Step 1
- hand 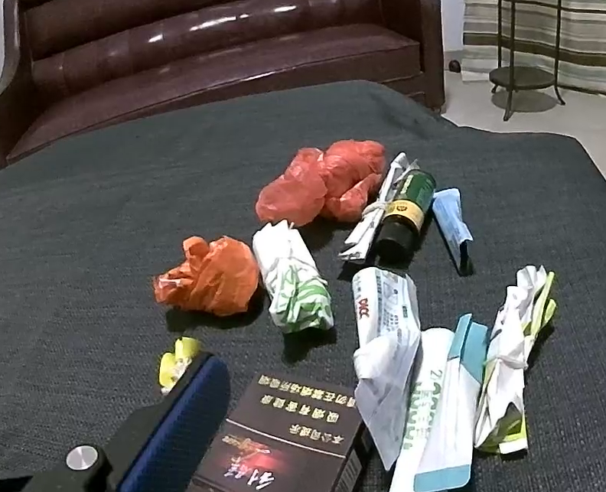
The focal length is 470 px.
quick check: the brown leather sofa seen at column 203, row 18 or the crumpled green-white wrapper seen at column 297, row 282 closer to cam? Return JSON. {"result": "crumpled green-white wrapper"}
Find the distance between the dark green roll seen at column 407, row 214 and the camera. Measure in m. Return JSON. {"result_m": 0.260}
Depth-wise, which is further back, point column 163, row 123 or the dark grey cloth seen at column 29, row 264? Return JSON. {"result": "point column 163, row 123"}
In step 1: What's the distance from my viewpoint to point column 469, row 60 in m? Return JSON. {"result_m": 2.051}
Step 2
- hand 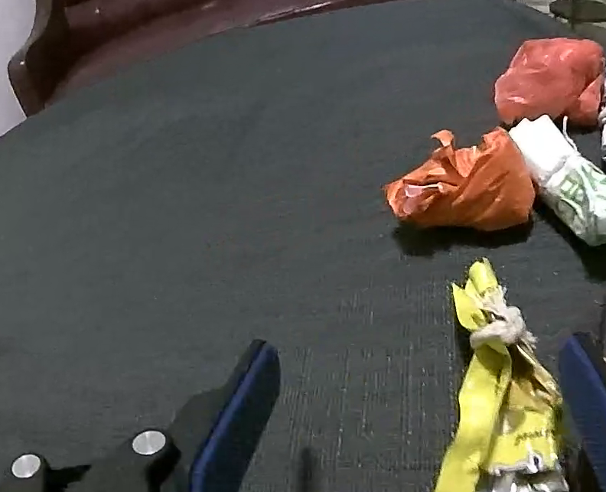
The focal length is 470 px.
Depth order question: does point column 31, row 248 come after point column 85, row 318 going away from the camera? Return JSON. {"result": true}
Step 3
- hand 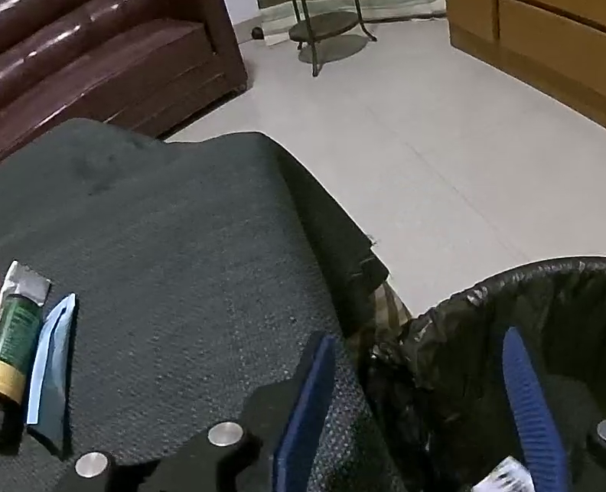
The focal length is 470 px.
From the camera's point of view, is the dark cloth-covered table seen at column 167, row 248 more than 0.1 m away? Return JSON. {"result": true}
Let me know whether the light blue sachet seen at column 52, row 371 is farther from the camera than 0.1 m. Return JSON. {"result": true}
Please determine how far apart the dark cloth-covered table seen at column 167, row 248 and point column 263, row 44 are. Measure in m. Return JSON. {"result_m": 2.072}
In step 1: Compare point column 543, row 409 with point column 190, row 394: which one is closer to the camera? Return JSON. {"result": "point column 190, row 394"}
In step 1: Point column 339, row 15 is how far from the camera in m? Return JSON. {"result_m": 1.893}
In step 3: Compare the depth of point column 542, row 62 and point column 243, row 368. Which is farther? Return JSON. {"result": "point column 542, row 62"}
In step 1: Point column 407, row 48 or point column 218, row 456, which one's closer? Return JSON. {"result": "point column 218, row 456"}
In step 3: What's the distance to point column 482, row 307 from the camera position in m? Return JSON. {"result_m": 0.267}
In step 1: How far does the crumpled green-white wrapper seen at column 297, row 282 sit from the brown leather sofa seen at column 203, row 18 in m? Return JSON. {"result_m": 1.979}
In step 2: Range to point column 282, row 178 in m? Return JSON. {"result_m": 0.253}
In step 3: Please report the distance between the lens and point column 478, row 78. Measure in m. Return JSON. {"result_m": 1.375}
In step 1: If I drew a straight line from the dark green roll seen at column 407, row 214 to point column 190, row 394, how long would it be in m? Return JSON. {"result_m": 0.191}
